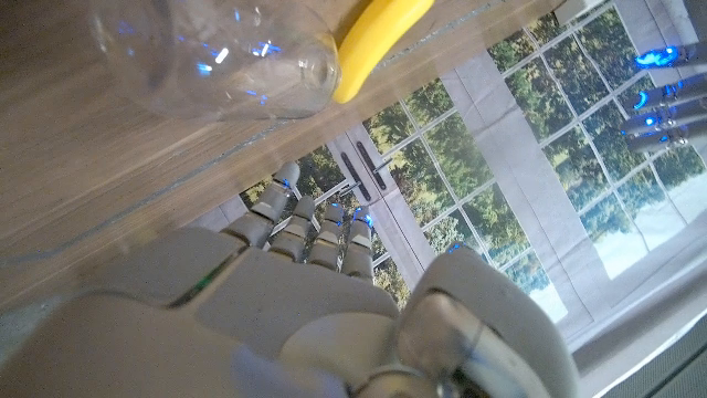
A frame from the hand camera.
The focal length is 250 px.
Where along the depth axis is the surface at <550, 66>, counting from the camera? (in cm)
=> 65.6 cm.
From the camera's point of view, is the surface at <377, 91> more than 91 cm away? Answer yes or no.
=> No.
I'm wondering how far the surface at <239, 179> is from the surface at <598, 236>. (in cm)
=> 90.8 cm.
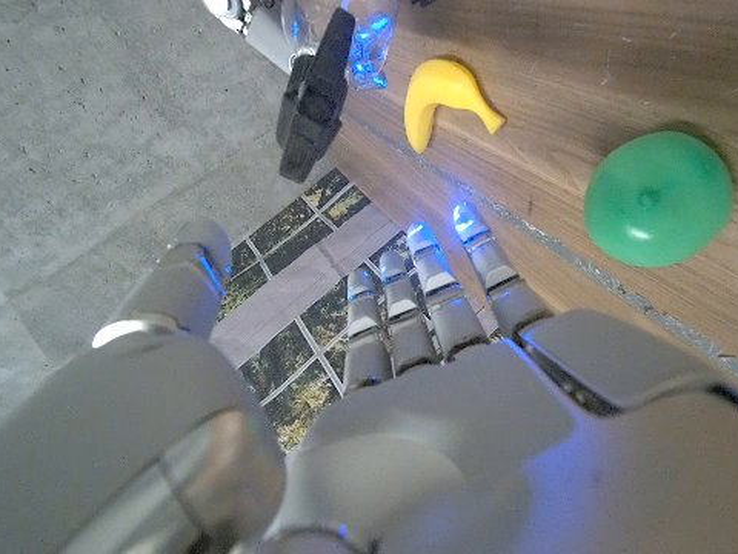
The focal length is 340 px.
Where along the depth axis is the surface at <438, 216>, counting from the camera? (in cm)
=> 57.3 cm.
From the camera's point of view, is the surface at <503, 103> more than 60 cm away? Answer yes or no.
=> No.
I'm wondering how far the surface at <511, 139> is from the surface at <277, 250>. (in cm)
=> 74.6 cm.
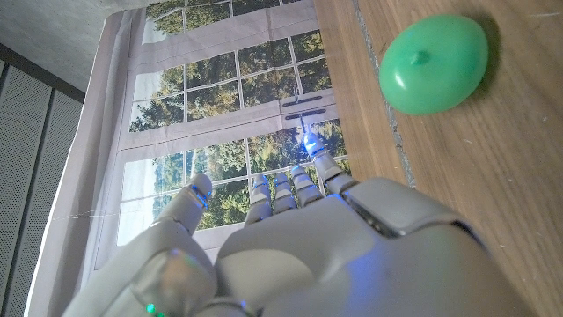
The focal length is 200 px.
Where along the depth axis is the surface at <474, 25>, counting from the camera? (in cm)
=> 14.4 cm.
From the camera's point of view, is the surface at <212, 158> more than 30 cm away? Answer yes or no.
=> Yes.
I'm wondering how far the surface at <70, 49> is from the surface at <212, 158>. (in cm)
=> 114.1 cm.
